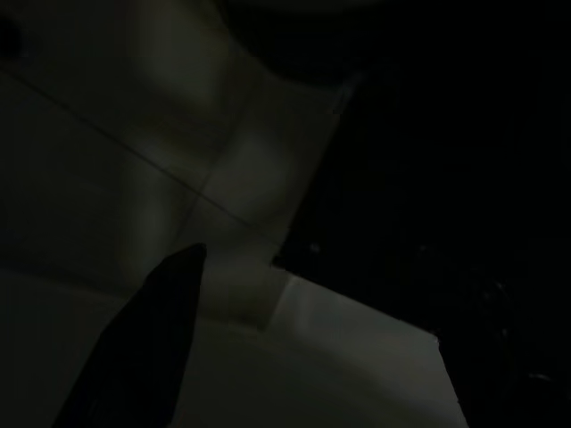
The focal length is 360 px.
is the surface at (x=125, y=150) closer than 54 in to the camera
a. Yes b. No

a.

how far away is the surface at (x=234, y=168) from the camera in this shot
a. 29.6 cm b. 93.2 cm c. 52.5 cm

b.

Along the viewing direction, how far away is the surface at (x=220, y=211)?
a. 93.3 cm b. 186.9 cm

a.

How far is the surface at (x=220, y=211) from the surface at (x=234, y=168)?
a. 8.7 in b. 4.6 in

b.

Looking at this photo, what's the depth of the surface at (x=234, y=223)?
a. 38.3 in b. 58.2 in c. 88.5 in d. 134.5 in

a.

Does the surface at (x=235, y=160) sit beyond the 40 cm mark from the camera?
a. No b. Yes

b.

